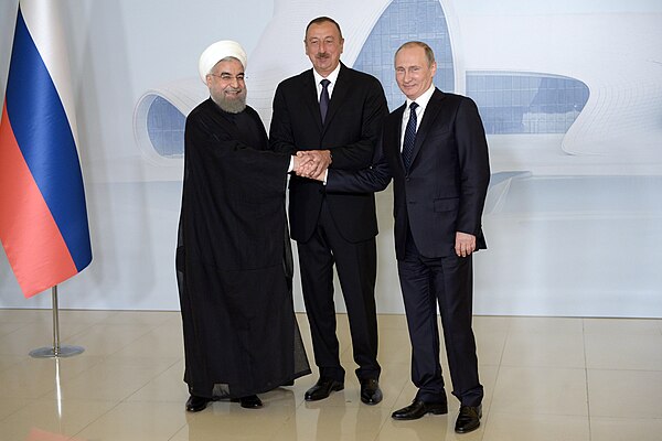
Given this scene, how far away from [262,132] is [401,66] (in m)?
0.85

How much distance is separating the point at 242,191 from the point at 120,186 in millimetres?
2398

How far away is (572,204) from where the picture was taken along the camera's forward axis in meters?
5.99

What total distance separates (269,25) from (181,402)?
2602mm

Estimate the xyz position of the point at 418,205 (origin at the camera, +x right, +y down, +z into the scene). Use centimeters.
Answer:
(35, -6, 412)

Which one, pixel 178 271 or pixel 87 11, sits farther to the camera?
pixel 87 11

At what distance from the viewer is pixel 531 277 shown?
6098 mm

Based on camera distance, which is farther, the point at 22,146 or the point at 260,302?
the point at 22,146

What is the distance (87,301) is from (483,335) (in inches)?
106

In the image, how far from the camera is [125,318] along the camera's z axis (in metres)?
6.48

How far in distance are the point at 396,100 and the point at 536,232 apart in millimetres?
1145

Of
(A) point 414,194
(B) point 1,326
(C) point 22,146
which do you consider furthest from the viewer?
(B) point 1,326

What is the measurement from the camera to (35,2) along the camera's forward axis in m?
5.38

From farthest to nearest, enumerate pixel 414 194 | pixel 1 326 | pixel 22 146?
pixel 1 326, pixel 22 146, pixel 414 194

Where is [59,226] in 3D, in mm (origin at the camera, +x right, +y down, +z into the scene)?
(-1456, 32, 5473)

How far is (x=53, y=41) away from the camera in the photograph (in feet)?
17.8

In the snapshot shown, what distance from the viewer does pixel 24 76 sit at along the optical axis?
213 inches

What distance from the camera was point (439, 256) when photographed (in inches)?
162

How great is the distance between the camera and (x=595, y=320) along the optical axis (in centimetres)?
598

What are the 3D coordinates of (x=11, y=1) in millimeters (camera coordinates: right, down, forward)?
(-2064, -1415, 6605)

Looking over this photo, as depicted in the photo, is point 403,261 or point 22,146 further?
point 22,146

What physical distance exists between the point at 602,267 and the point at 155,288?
283 cm

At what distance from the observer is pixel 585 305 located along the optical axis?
6.04 metres
